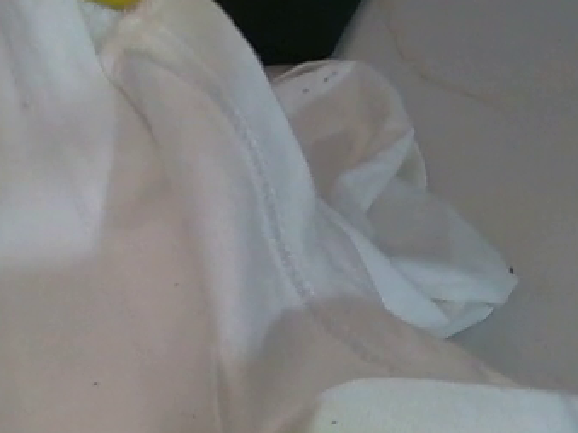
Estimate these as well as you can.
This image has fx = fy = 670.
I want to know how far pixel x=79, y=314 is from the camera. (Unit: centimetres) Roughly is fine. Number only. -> 12
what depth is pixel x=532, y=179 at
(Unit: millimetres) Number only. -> 336
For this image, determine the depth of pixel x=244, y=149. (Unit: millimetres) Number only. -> 114
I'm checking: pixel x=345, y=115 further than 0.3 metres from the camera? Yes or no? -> yes
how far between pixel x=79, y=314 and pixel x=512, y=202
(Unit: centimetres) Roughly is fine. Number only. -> 26
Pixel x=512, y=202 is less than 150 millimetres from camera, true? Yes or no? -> no
